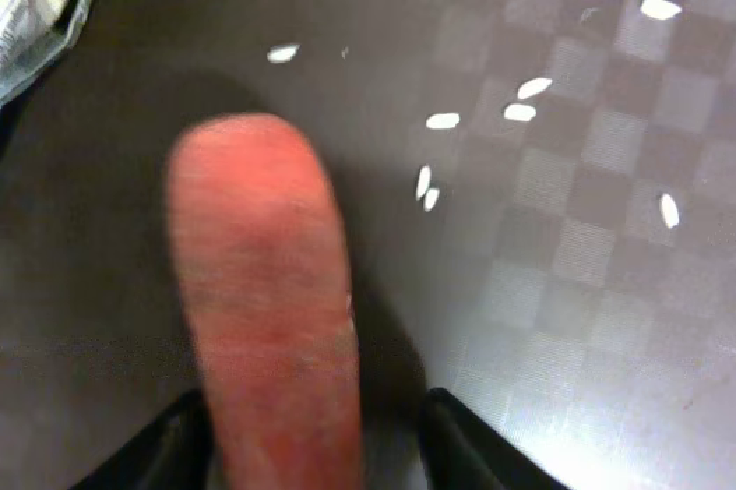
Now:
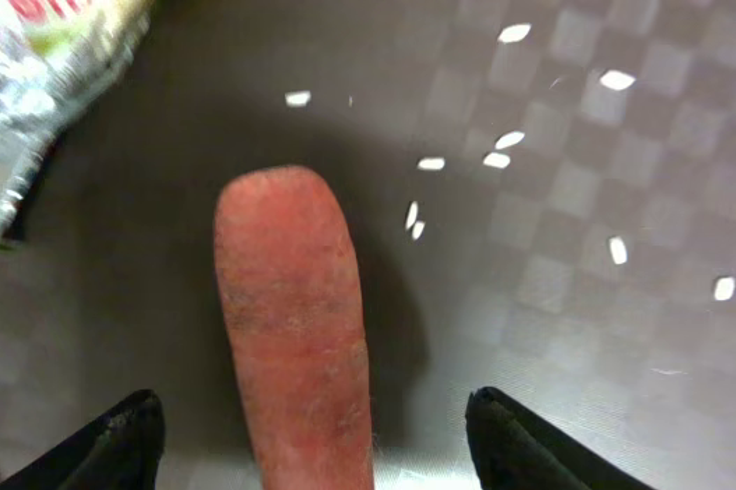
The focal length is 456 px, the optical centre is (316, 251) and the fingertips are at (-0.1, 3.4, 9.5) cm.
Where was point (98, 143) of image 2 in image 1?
[53, 118]
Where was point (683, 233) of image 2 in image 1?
out of view
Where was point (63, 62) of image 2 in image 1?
out of view
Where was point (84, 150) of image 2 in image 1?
[39, 130]
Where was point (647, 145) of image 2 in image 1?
[700, 83]
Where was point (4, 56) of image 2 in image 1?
out of view
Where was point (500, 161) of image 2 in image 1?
[524, 113]
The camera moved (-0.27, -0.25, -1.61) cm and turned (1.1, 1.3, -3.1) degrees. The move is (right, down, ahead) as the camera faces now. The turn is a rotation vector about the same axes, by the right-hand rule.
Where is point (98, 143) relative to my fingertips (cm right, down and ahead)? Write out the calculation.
Same point in image 1: (53, 118)
Lens distortion: small
Corrected for the turn = (53, 118) rotated by (-1.1, -1.3, 3.1) degrees = (48, 111)
Disparity in x = 48 - 98 = -50 px
Pixels from centre = 48 - 316 = -268 px
Depth = (focal length · move right - pixels from centre · move ahead) / disparity = (456 · (-0.27) - (-268) · (-1.61)) / (-50) = (-123.12 - 431.48) / (-50) = -554.6 / (-50) = 11.1 cm
Right of the camera = (x - centre x) · depth / focal length = (98 - 316) · 11.1 / 456 = -5.3 cm
Down from the camera = (y - centre y) · depth / focal length = (143 - 251) · 11.1 / 456 = -2.6 cm
Offset = (right, down, depth) - fingertips = (-5.3, -2.6, 11.1) - (-0.1, 3.4, 9.5) = (-5.2, -6.0, 1.6) cm
Between the fingers? no
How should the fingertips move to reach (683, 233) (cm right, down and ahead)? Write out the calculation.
Same point in image 1: out of view, so can't triangulate
Estimated depth ≈ 11.5 cm
Right of the camera ≈ 9.4 cm
Down from the camera ≈ -0.5 cm
Offset = (right, down, depth) - fingertips = (9.4, -0.5, 11.5) - (-0.1, 3.4, 9.5) = (9.5, -3.9, 2.0) cm
Between the fingers? no
